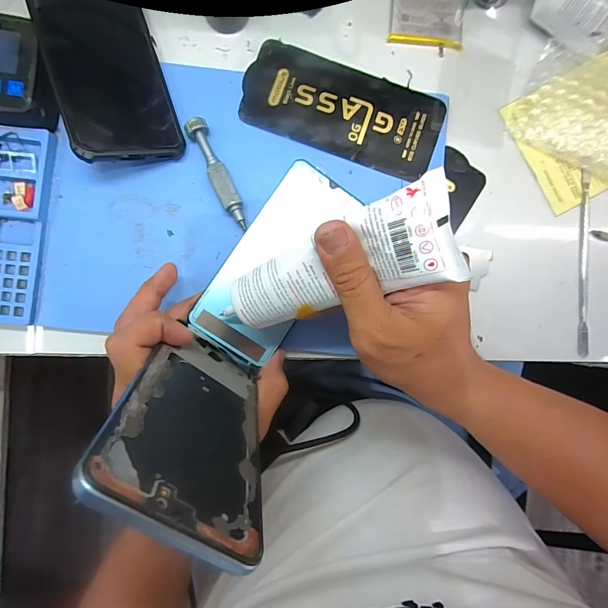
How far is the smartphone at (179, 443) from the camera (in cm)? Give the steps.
Opposite edges: (198, 338), (198, 559)
Real size across the line of sight ≈ 11.5 cm
Size in the image = 559 - 338 = 221 px
Focal length ≈ 350 px
Depth = focal length × real size / size in the image = 350 × 11.5 / 221 = 18.2 cm
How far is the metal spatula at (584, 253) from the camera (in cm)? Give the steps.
Opposite edges: (583, 170), (583, 358)
Real size across the line of sight ≈ 16.0 cm
Size in the image = 358 - 170 = 188 px
Depth = focal length × real size / size in the image = 350 × 16.0 / 188 = 29.8 cm
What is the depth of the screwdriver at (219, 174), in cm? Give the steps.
Opposite edges: (191, 118), (245, 230)
Real size across the line of sight ≈ 9.8 cm
Size in the image = √((245 - 191)² + (230 - 118)²) = 124 px
Depth = focal length × real size / size in the image = 350 × 9.8 / 124 = 27.7 cm
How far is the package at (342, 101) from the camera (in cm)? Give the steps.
Opposite edges: (244, 73), (436, 144)
Real size across the line of sight ≈ 17.1 cm
Size in the image = √((436 - 244)² + (144 - 73)²) = 205 px
Depth = focal length × real size / size in the image = 350 × 17.1 / 205 = 29.2 cm
